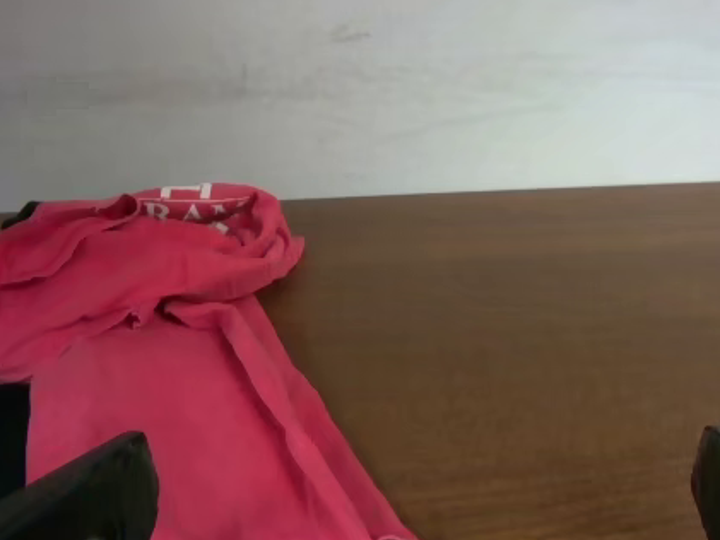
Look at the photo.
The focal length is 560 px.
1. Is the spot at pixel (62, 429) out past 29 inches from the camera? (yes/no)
No.
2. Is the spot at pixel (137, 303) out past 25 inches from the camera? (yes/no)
No.
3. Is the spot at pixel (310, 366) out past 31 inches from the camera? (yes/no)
No.
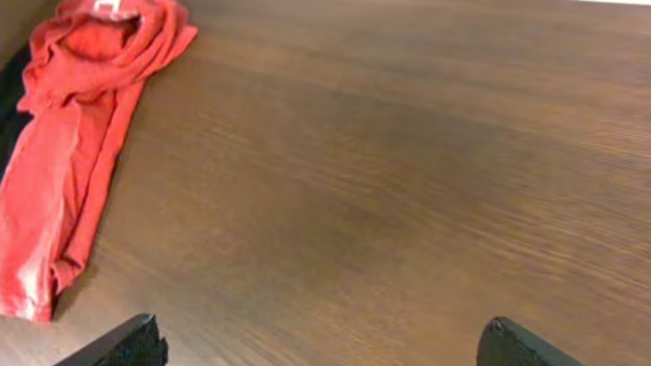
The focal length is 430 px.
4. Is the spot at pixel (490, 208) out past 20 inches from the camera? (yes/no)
No.
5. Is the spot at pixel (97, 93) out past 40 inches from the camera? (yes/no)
No.
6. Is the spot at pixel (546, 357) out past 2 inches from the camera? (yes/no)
Yes.
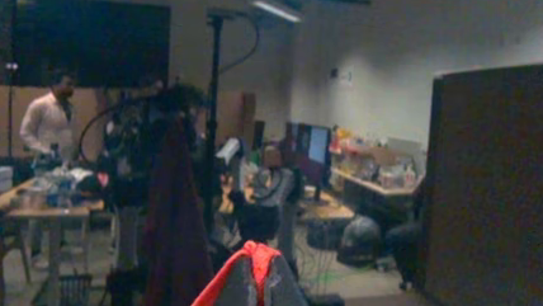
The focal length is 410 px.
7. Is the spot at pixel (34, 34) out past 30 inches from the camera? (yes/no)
No.
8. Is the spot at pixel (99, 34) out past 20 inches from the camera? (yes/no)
No.
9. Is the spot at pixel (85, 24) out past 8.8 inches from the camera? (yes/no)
Yes.
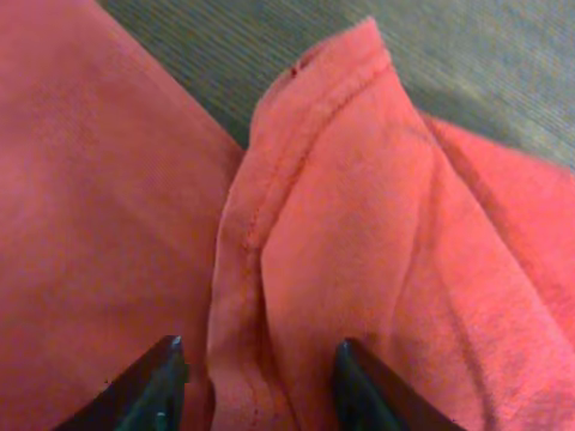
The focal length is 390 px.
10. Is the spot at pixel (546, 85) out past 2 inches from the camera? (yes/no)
Yes.
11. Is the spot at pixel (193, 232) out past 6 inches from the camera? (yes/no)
No.
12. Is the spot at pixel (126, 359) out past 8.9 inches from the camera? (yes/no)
No.
